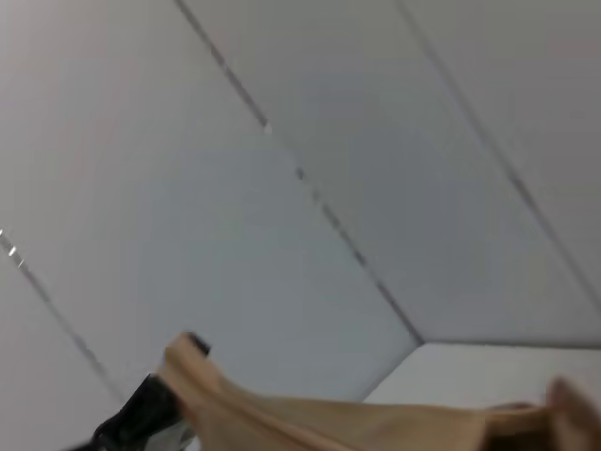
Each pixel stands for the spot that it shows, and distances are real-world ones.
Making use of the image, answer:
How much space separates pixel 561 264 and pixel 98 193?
0.623 m

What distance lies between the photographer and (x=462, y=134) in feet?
2.137

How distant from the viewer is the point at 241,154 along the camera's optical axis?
914mm

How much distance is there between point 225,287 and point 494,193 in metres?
0.424

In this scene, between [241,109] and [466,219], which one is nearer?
[466,219]

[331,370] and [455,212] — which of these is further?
[331,370]

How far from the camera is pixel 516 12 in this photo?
0.518 metres

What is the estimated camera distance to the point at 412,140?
0.717m

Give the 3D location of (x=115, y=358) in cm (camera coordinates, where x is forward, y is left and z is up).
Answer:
(82.5, 26.2, -18.8)

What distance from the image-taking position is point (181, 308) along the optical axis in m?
0.859

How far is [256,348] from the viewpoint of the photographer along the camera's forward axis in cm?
88.6

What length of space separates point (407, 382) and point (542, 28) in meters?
0.571

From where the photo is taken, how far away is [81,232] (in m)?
0.831

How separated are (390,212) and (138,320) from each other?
398 millimetres

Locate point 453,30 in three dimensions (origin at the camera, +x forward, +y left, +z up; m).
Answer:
(0.588, -0.155, 0.198)

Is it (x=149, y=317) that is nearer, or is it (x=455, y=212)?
(x=455, y=212)

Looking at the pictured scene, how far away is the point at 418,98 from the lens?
0.671m

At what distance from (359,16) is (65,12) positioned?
461 millimetres

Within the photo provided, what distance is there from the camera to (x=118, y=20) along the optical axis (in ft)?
2.892

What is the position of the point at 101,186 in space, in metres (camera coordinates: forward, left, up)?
(0.846, 0.289, 0.057)

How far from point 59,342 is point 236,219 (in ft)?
0.992
